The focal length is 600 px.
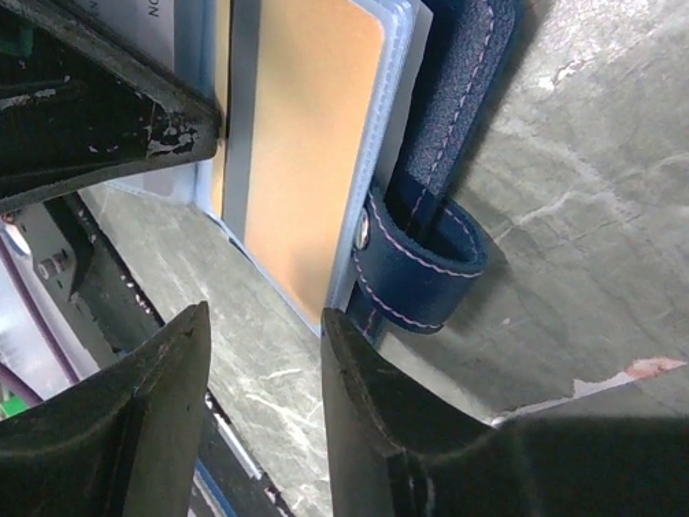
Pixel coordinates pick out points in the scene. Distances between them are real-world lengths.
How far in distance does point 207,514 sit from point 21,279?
8.69 inches

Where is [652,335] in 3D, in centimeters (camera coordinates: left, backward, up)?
(-5.2, -10.7, -1.3)

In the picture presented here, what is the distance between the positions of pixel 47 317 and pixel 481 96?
406 millimetres

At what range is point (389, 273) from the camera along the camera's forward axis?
118 millimetres

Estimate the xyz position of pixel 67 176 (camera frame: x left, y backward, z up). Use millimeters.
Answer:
(67, -137, 20)

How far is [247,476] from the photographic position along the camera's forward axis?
0.903 ft

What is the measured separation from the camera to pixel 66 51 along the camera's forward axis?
0.125 m

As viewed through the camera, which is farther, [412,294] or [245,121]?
[245,121]

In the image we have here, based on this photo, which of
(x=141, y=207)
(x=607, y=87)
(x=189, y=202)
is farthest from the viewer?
(x=141, y=207)

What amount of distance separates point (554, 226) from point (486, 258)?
1.3 cm

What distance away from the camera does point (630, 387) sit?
4.52 inches

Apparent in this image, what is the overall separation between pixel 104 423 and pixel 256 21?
3.47 inches

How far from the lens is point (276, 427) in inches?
9.06

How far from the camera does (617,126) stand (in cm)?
9.5

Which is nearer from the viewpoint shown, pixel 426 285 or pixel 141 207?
pixel 426 285

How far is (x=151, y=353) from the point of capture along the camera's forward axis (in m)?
0.105

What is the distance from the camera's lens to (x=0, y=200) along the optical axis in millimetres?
130

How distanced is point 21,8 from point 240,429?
0.192m

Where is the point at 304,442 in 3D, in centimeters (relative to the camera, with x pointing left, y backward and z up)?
(1.5, -21.9, -6.7)

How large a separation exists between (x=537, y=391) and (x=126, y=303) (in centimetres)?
21.3

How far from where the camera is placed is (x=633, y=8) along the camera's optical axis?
3.39 inches

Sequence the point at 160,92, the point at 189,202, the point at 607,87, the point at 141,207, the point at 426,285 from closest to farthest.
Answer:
1. the point at 607,87
2. the point at 426,285
3. the point at 160,92
4. the point at 189,202
5. the point at 141,207
